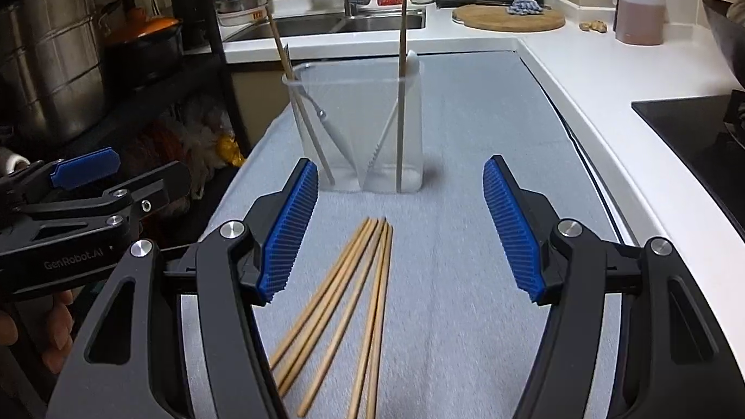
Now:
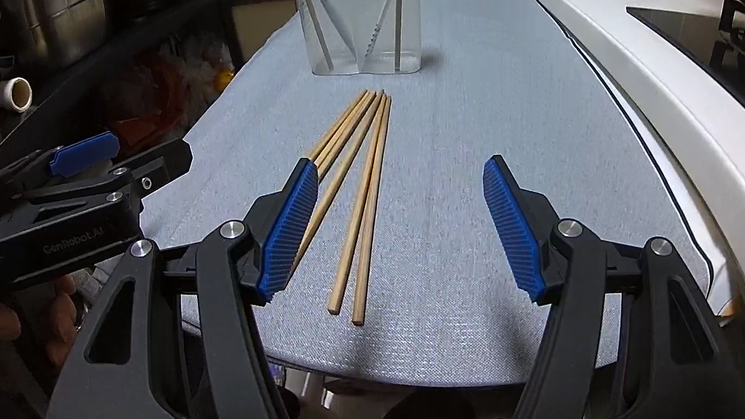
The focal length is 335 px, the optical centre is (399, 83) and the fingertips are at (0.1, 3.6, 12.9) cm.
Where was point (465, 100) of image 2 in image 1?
[465, 230]
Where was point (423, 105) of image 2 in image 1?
[424, 236]
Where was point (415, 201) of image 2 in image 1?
[415, 344]
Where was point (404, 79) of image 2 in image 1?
[406, 200]
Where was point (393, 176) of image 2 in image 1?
[396, 319]
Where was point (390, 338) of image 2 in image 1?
out of view
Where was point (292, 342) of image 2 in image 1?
out of view
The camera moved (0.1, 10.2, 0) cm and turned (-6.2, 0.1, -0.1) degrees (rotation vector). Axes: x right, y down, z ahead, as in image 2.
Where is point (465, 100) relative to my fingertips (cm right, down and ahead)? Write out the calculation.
Same point in image 1: (465, 230)
Lens distortion: too large to triangulate
Estimated depth ≈ 33.9 cm
Right of the camera = (x - centre x) * depth / focal length = (465 - 399) * 33.9 / 335 = 6.7 cm
Down from the camera = (y - centre y) * depth / focal length = (100 - 83) * 33.9 / 335 = 1.7 cm
From the fingertips = (right, down, depth) - fingertips = (6.7, 1.7, 33.9) - (0.1, 3.6, 12.9) = (6.6, -1.9, 21.0) cm
Is that point where the fingertips would close? no
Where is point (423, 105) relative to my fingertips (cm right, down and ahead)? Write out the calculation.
Same point in image 1: (424, 236)
Lens distortion: too large to triangulate
Estimated depth ≈ 33.9 cm
Right of the camera = (x - centre x) * depth / focal length = (423 - 399) * 33.9 / 335 = 2.4 cm
Down from the camera = (y - centre y) * depth / focal length = (105 - 83) * 33.9 / 335 = 2.2 cm
From the fingertips = (right, down, depth) - fingertips = (2.4, 2.2, 33.9) - (0.1, 3.6, 12.9) = (2.3, -1.4, 21.0) cm
Is that point where the fingertips would close? no
